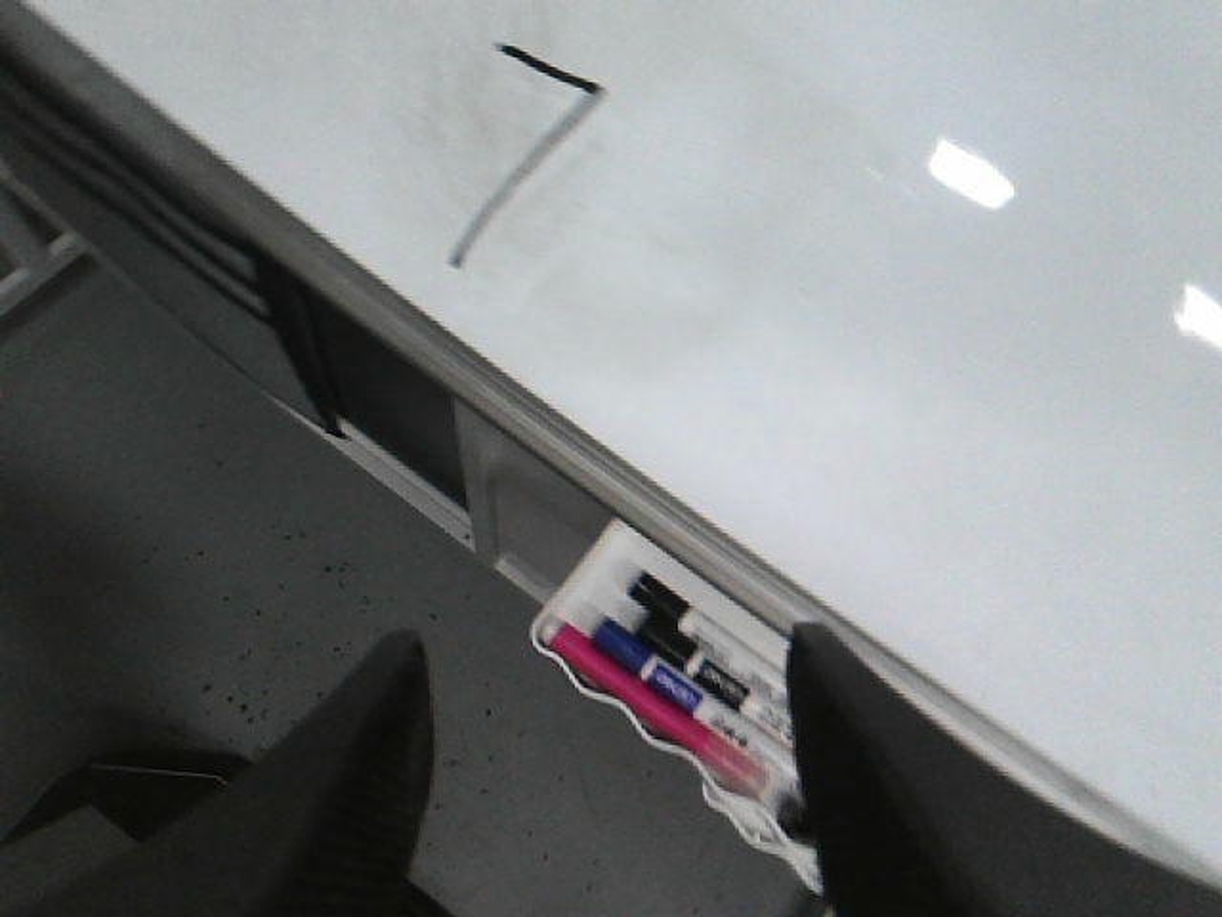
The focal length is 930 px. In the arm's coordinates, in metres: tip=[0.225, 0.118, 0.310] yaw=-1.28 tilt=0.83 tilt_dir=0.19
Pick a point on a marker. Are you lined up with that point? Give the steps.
Marker: pixel (669, 721)
Where the gripper would land if lowered vertically: (533, 890)
Error right in the picture: about 0.058 m
Error up in the picture: about 0.057 m
Picture right, in the arm's axes = (cos(yaw), sin(yaw)) = (cos(-1.28), sin(-1.28)) = (0.287, -0.958)
Picture up, in the arm's axes = (-sin(yaw), cos(yaw)) = (0.958, 0.287)
Move = error right * picture right + error up * picture up = 0.058 * (0.287, -0.958) + 0.057 * (0.958, 0.287) = (0.071, -0.039) m
Goal = tip + move = (0.225, 0.118) + (0.071, -0.039) = (0.296, 0.079) m
Distance to move = sqrt(0.071^2 + (-0.039)^2) = 0.081 m
Lined up (within 0.02 m)? 0.081 >= 0.02, so no
